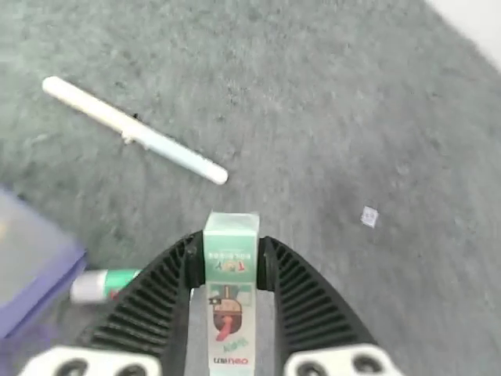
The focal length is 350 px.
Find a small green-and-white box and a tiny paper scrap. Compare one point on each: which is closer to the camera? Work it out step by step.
Small green-and-white box: pixel (228, 271), depth: about 12.8 cm
Tiny paper scrap: pixel (369, 216), depth: about 29.4 cm
Comparison: 12.8 < 29.4
Closer to the camera: small green-and-white box
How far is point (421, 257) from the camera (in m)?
0.301
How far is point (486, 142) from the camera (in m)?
0.317
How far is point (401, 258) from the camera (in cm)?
29.8
